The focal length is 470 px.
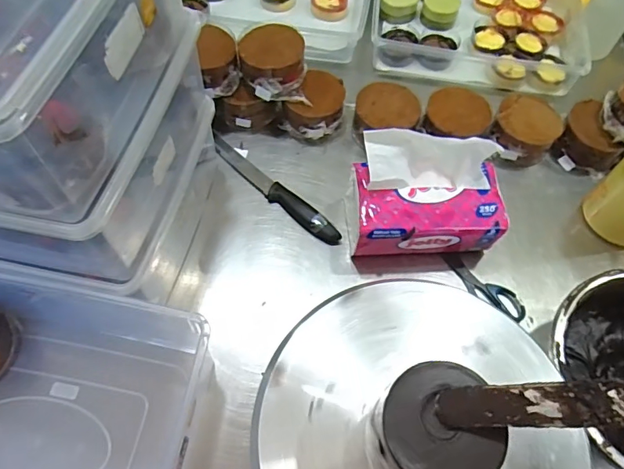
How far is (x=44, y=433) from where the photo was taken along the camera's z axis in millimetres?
514

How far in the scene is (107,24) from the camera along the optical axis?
33.5 centimetres

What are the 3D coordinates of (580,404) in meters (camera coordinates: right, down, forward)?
(0.189, 0.120, 0.330)

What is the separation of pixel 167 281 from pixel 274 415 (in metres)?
0.261

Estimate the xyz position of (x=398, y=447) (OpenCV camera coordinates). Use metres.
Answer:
(0.066, 0.161, 0.354)

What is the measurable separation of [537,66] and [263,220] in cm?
53.2

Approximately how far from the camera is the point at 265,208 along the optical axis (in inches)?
26.24

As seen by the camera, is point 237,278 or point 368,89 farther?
point 368,89

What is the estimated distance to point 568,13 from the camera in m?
0.832

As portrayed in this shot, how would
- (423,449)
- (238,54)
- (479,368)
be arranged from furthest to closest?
(238,54), (479,368), (423,449)

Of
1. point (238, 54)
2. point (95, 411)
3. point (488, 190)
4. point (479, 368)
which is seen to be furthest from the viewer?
point (238, 54)

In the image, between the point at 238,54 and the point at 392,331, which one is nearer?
the point at 392,331

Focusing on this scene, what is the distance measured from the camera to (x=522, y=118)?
683 millimetres

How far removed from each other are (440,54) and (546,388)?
617mm

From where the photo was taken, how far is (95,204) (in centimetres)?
38.8

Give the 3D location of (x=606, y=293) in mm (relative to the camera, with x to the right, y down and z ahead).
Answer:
(358, 72, 568)

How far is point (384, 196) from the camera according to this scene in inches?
22.61

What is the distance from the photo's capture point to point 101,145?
382 millimetres

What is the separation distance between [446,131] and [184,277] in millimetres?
422

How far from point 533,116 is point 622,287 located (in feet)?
0.893

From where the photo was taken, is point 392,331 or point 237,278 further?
point 237,278

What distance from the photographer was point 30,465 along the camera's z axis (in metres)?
0.501

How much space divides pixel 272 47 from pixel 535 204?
447 mm
